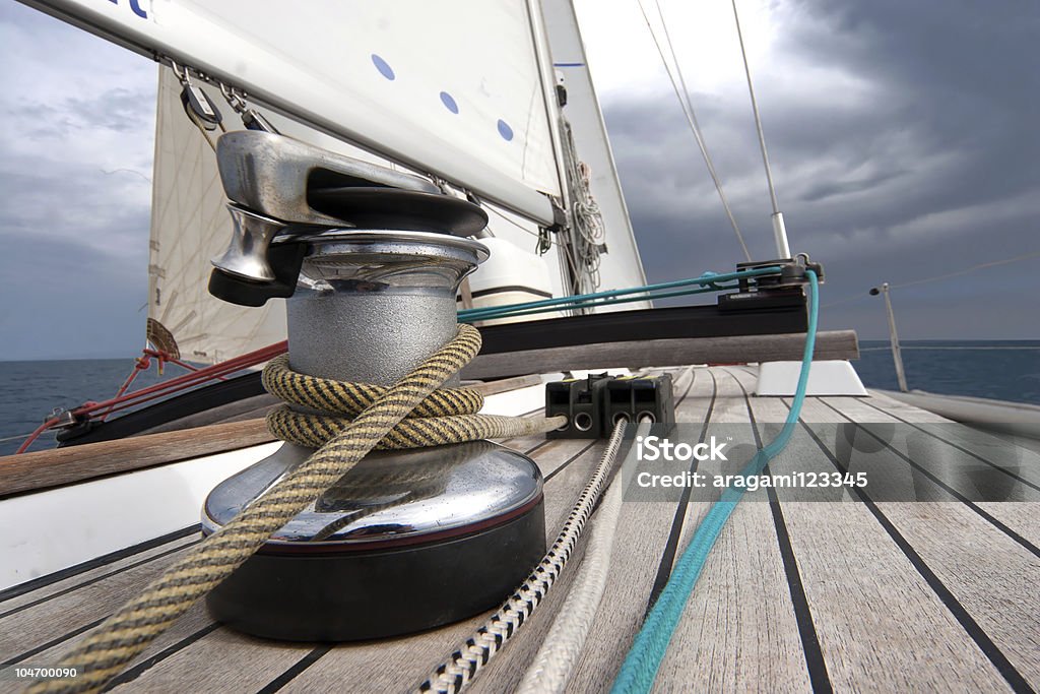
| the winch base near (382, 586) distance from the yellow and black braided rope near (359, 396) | 8.6cm |
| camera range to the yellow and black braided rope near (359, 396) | 33.5cm |
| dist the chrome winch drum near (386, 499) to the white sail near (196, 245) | 189.5cm |
